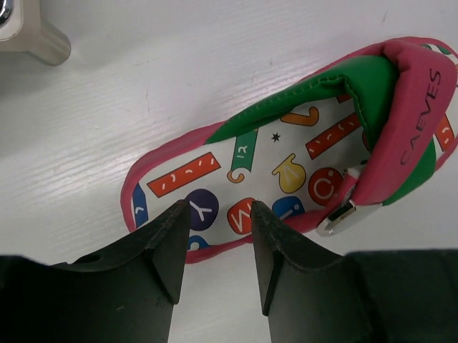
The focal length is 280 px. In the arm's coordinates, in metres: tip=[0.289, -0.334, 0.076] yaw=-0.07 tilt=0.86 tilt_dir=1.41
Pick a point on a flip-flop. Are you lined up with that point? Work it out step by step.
Flip-flop: at (333, 148)
Where the gripper would land if it went straight down: (217, 200)
Error right in the picture: about 0.076 m
Error up in the picture: about 0.032 m
Picture right, in the arm's axes = (cos(yaw), sin(yaw)) = (cos(-0.07), sin(-0.07)) = (0.998, -0.070)
Picture up, in the arm's axes = (-sin(yaw), cos(yaw)) = (0.070, 0.998)
Move = error right * picture right + error up * picture up = 0.076 * (0.998, -0.070) + 0.032 * (0.070, 0.998) = (0.078, 0.027) m
Target = tip + move = (0.289, -0.334) + (0.078, 0.027) = (0.367, -0.307) m
Length of the move = sqrt(0.078^2 + 0.027^2) = 0.083 m
Lined up (within 0.02 m)? 0.083 >= 0.02, so no
